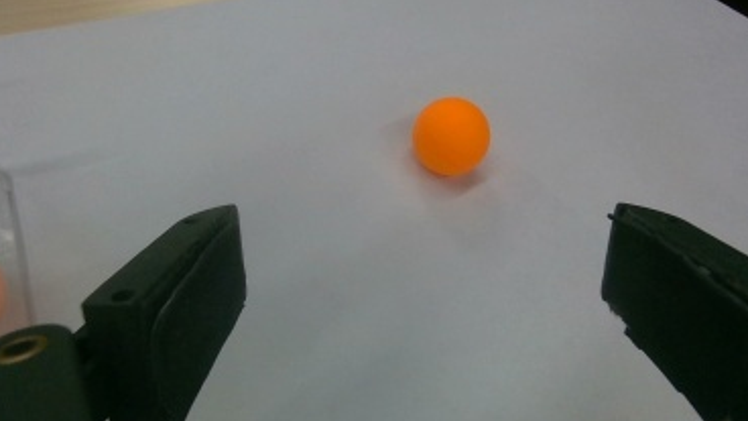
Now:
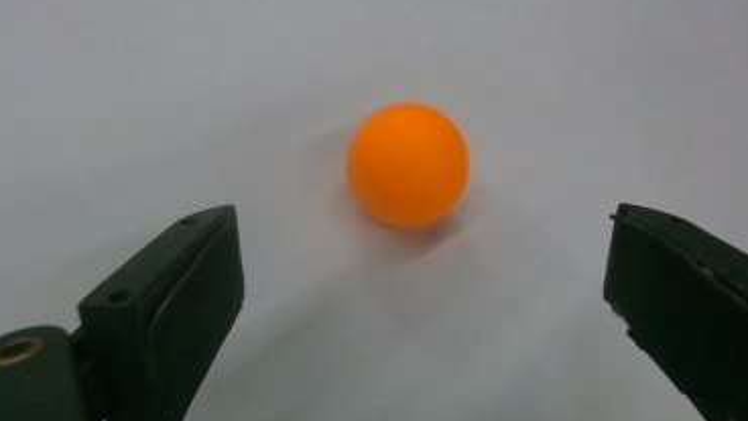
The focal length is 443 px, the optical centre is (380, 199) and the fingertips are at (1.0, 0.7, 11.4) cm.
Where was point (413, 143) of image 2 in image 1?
[456, 121]
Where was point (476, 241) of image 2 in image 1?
[496, 188]
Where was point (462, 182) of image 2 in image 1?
[486, 148]
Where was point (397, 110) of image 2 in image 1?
[446, 102]
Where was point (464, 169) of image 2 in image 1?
[487, 140]
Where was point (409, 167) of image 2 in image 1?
[454, 135]
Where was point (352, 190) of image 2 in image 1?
[417, 151]
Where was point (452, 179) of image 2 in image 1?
[479, 147]
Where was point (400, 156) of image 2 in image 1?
[448, 129]
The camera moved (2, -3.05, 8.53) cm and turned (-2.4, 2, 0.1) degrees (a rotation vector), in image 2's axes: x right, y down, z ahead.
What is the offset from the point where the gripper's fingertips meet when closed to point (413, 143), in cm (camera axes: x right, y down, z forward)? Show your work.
Same point in image 1: (456, 121)
Lens distortion: small
With the camera's turn undone = (456, 121) rotated by (2.4, -2, -0.1) degrees = (441, 102)
Disparity in y = 102 − 143 = -41 px
Pixels from centre = 102 − 199 = -97 px
Depth = (focal length × move down − pixels from centre × move ahead) ÷ disparity = (443 × (-3.05) − (-97) × 8.53) ÷ (-41) = (-1351.15 − (-827.41)) ÷ (-41) = -523.74 ÷ (-41) = 12.8 cm
Right of the camera = (x − centre x) × depth ÷ focal length = (413 − 380) × 12.8 ÷ 443 = 1.0 cm
Down from the camera = (y − centre y) × depth ÷ focal length = (143 − 199) × 12.8 ÷ 443 = -1.6 cm
Offset = (right, down, depth) − fingertips = (1.0, -1.6, 12.8) − (1.0, 0.7, 11.4) = (0.0, -2.3, 1.4) cm
Between the fingers? no
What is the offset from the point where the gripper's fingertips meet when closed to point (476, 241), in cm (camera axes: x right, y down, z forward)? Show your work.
Same point in image 1: (496, 188)
Lens distortion: small
With the camera's turn undone = (496, 188) rotated by (2.4, -2, -0.1) degrees = (480, 169)
Disparity in y = 169 − 241 = -72 px
Pixels from centre = 169 − 199 = -30 px
Depth = (focal length × move down − pixels from centre × move ahead) ÷ disparity = (443 × (-3.05) − (-30) × 8.53) ÷ (-72) = (-1351.15 − (-255.9)) ÷ (-72) = -1095.25 ÷ (-72) = 15.2 cm
Right of the camera = (x − centre x) × depth ÷ focal length = (476 − 380) × 15.2 ÷ 443 = 3.3 cm
Down from the camera = (y − centre y) × depth ÷ focal length = (241 − 199) × 15.2 ÷ 443 = 1.4 cm
Offset = (right, down, depth) − fingertips = (3.3, 1.4, 15.2) − (1.0, 0.7, 11.4) = (2.3, 0.7, 3.8) cm
Between the fingers? no
